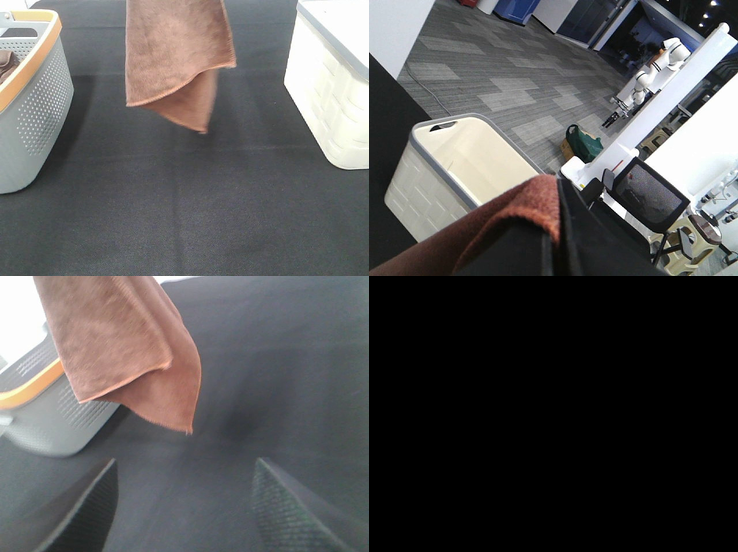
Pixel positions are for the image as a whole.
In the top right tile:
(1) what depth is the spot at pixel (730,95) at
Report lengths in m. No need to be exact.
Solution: 2.6
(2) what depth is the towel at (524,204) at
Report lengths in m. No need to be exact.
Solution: 0.1
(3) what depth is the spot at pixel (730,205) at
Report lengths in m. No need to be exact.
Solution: 3.5
